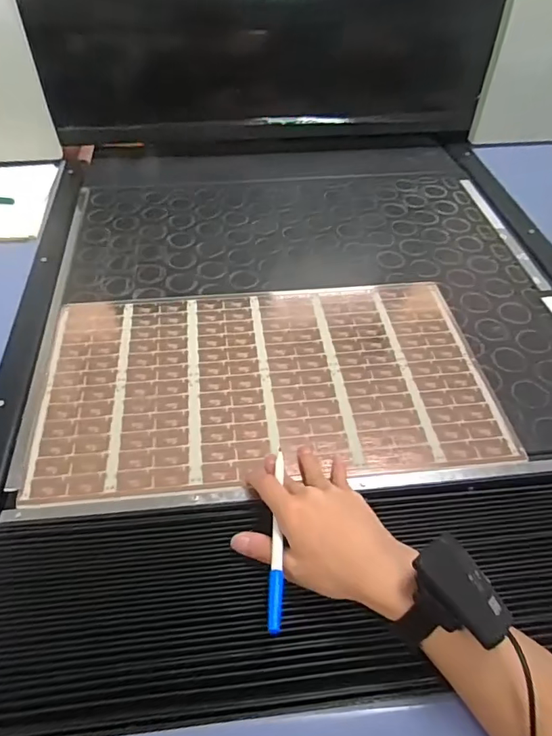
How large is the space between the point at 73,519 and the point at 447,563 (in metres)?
0.333

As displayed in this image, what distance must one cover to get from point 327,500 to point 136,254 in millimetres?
503

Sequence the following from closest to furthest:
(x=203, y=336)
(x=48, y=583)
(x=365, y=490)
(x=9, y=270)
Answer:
(x=48, y=583) < (x=365, y=490) < (x=203, y=336) < (x=9, y=270)

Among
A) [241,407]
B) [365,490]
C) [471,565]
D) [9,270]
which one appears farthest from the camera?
[9,270]

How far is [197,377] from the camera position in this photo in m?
0.575

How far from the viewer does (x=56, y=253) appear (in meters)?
0.728

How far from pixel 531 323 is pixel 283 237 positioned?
37.6 cm

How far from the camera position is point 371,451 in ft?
1.672

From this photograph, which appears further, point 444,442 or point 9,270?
point 9,270

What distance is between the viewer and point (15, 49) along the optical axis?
0.823m

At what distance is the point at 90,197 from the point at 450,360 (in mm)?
642

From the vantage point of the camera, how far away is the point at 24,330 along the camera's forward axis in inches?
24.41

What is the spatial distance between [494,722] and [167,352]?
47.5cm

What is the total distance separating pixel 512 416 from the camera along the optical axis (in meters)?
0.542

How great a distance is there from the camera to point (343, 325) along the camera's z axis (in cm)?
63.9

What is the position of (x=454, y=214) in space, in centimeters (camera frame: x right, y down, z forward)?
(29.2, -24.8, 82.6)

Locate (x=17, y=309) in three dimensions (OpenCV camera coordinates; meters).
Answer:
(-0.346, -0.077, 0.651)

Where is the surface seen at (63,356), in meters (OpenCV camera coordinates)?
(-0.259, -0.013, 0.588)

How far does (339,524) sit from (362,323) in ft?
1.049

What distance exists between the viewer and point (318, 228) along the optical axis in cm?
79.2

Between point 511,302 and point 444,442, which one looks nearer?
point 444,442

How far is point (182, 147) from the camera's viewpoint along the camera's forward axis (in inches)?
36.35

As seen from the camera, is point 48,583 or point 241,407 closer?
point 48,583
